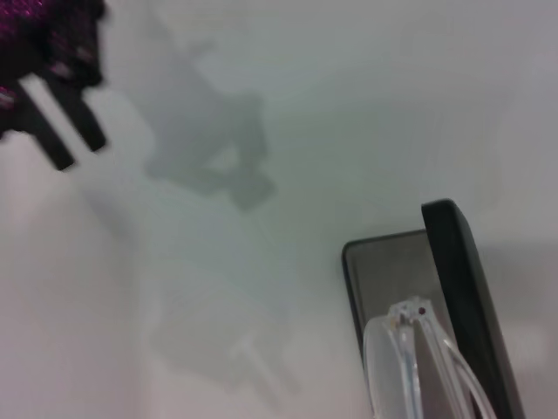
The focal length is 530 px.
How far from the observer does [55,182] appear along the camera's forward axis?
1.206ft

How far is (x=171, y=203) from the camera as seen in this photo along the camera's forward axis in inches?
14.18

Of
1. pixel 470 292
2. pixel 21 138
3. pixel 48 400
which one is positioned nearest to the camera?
pixel 470 292

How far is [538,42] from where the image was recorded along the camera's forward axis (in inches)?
15.71

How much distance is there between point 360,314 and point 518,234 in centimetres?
11.8

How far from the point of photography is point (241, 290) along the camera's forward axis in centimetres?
33.9

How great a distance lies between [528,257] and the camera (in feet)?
1.124

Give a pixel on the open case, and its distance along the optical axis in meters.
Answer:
(454, 287), 0.262 meters

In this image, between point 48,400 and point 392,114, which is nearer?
point 48,400

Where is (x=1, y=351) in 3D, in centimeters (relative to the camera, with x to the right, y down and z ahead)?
(-17.5, 8.6, 32.8)

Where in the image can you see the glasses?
[410,357]

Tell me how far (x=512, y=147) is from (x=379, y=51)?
119 millimetres

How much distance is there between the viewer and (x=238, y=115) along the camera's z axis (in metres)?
0.384

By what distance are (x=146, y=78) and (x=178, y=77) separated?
2.3cm

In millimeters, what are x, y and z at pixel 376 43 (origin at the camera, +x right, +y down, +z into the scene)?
(70, -128, 404)

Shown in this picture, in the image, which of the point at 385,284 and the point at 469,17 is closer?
the point at 385,284

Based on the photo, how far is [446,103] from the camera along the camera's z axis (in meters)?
0.384

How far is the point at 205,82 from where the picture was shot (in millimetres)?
395

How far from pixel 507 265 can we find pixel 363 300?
0.318ft
